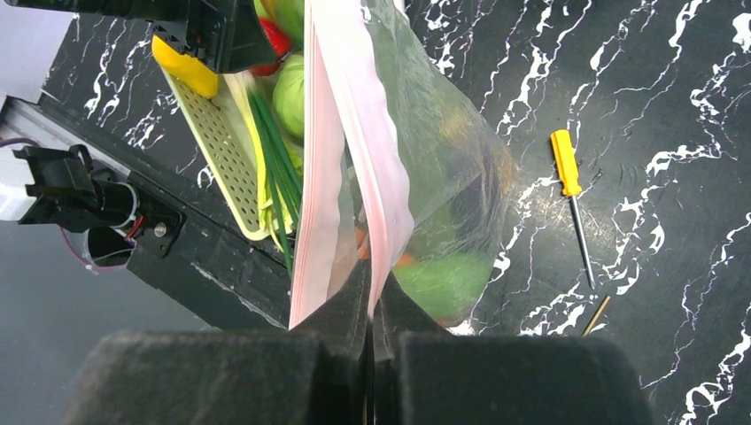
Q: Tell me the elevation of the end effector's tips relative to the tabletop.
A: The drop is 29.3 cm.
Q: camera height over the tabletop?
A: It's 43.5 cm up.
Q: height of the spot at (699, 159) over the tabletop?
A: Its height is 0.0 cm.
